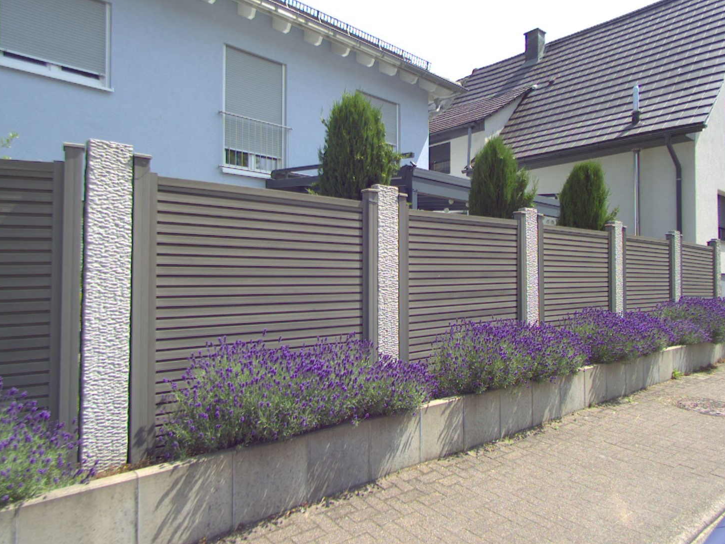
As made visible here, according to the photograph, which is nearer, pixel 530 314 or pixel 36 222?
pixel 36 222

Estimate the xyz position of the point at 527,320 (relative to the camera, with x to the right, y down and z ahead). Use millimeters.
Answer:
(1887, 536, 5764)

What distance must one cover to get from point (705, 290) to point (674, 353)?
12.4 ft

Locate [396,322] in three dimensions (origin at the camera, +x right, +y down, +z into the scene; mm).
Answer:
(294, 427, 4436)

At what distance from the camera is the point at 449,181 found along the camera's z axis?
7.09 meters

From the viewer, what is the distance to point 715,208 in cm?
1202

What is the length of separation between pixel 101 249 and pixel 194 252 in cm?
58

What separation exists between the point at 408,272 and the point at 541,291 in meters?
2.21

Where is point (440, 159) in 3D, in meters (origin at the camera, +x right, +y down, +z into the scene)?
(2.68, -3.75, 17.22)

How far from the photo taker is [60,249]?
2.80m

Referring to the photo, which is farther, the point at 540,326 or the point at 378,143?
the point at 540,326

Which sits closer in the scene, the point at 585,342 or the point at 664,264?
the point at 585,342

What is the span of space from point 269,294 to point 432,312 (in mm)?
1780

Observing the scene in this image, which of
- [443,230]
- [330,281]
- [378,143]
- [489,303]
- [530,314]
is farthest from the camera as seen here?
[530,314]

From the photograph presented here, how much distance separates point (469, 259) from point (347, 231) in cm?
160

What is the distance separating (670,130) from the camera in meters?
11.0

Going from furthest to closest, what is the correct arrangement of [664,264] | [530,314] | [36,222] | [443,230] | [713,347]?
[664,264] → [713,347] → [530,314] → [443,230] → [36,222]

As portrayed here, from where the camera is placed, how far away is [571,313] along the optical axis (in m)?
6.41

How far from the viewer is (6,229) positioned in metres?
2.70

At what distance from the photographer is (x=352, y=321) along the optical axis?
4153 millimetres

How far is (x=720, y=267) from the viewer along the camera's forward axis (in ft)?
39.9

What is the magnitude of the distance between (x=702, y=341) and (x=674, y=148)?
5.52 meters

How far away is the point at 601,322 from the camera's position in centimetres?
578
